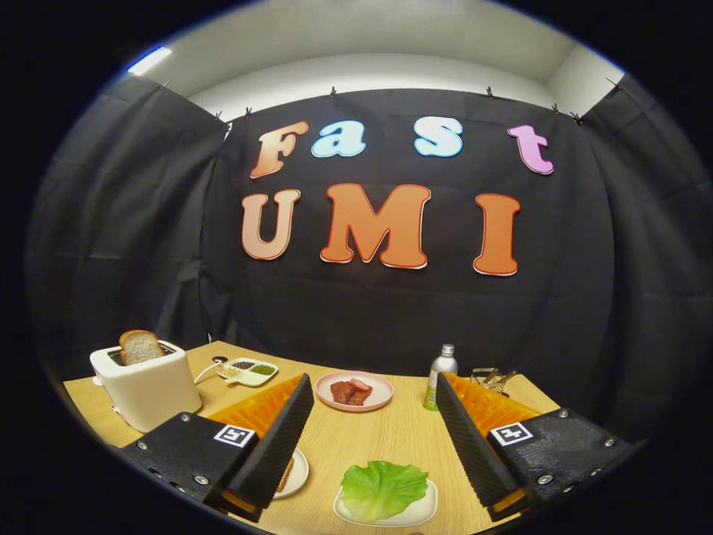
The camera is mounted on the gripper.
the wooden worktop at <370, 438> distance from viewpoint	14 in
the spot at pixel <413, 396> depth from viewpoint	20 in
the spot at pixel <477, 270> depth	29 in
